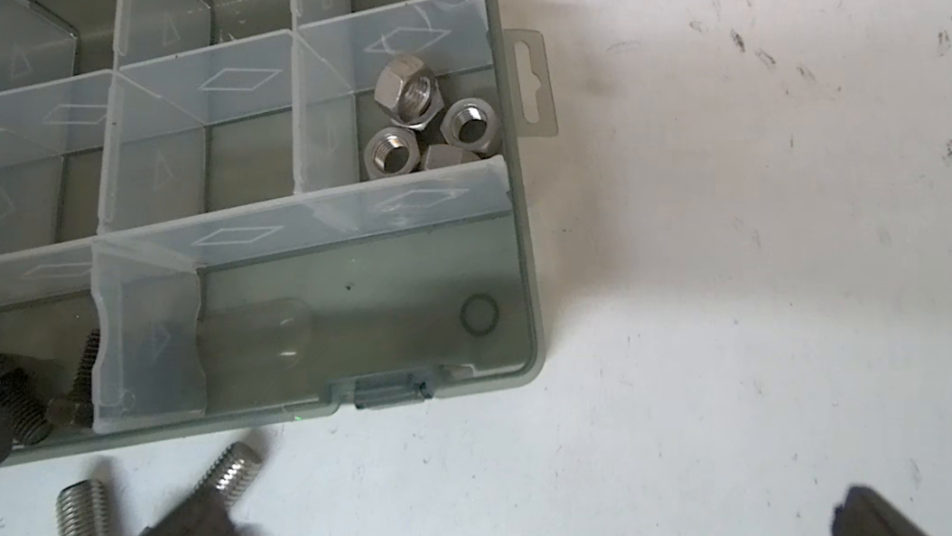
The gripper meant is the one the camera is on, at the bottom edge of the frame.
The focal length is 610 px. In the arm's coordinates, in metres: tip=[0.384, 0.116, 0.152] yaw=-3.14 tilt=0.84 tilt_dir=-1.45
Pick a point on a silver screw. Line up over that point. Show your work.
Silver screw: at (82, 501)
Going straight down, the gripper lands at: (575, 476)
Gap right in the picture ≈ -0.190 m
Gap up in the picture ≈ -0.011 m
Picture right, in the arm's axes = (cos(yaw), sin(yaw)) = (cos(-3.14), sin(-3.14)) = (-1.000, -0.002)
Picture up, in the arm's axes = (-sin(yaw), cos(yaw)) = (0.002, -1.000)
Move = gap right × picture right + gap up × picture up = -0.190 × (-1.000, -0.002) + (-0.011) × (0.002, -1.000) = (0.190, 0.011) m
Goal = tip + move = (0.384, 0.116) + (0.190, 0.011) = (0.574, 0.127) m
Length of the move = √(0.190² + 0.011²) = 0.190 m
Lined up before the move (within 0.02 m)? 0.190 ≥ 0.02, so no
